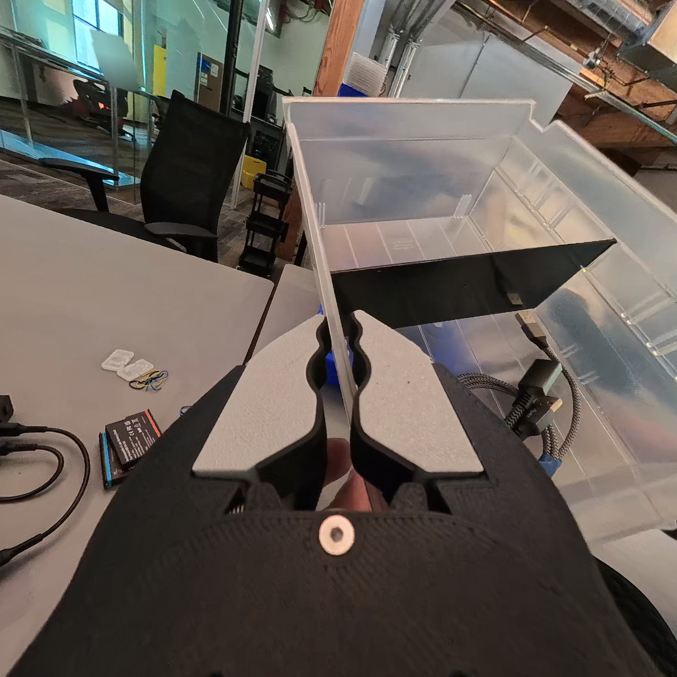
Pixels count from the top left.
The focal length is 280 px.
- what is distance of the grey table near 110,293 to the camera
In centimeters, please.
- 47.7 centimeters
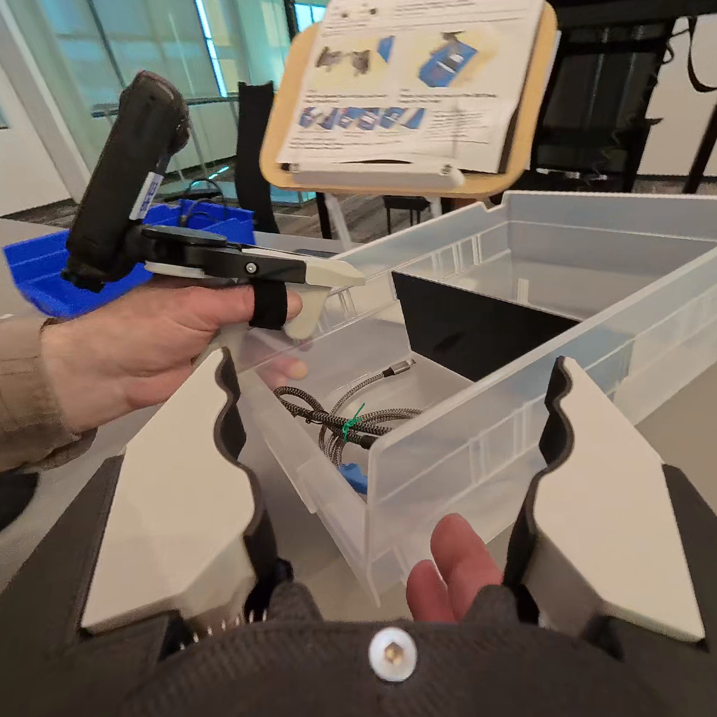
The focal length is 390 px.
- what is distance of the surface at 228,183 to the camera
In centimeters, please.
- 477.8 centimeters
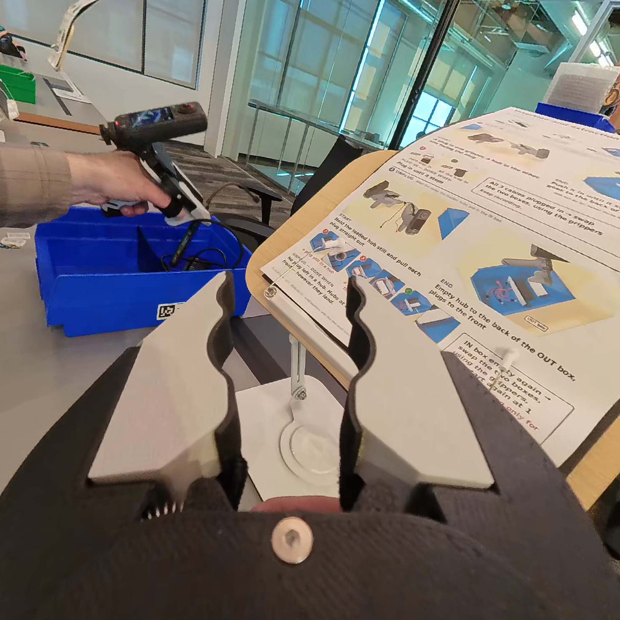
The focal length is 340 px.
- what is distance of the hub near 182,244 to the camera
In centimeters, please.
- 53.3 centimeters
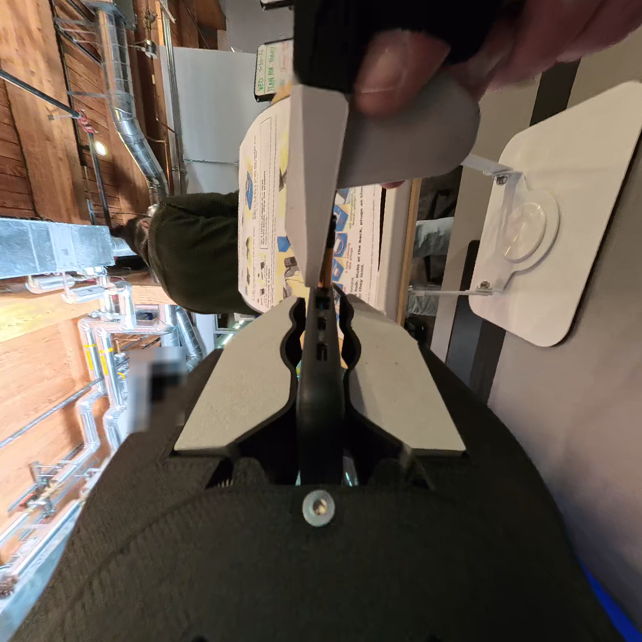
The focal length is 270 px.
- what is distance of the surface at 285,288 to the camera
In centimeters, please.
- 38.5 centimeters
